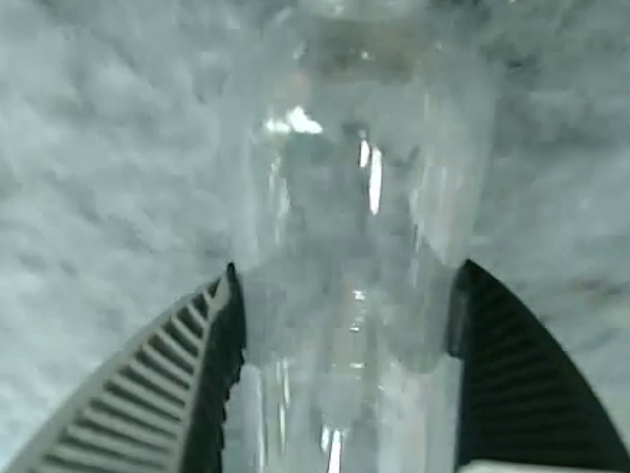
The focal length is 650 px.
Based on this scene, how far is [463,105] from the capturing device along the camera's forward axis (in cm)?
12.3

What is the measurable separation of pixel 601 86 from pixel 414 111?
0.04m

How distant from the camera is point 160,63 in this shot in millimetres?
125

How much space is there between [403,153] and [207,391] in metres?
0.05

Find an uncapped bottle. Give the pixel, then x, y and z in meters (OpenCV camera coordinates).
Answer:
[361, 143], at (0.008, -0.017, 0.116)

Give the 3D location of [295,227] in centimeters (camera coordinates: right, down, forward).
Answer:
(-0.4, -0.2, 12.6)

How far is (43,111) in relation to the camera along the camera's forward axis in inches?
5.25

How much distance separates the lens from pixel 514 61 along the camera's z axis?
4.64 inches

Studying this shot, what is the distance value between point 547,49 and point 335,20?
3.9 centimetres

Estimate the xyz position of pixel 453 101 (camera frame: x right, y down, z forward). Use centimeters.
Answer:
(2.6, -2.5, 12.1)

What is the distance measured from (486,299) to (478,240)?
0.75 inches

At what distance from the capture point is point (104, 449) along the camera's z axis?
0.293ft

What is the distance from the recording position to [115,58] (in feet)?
0.41

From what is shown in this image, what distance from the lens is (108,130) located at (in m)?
0.13

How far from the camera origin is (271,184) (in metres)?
0.12
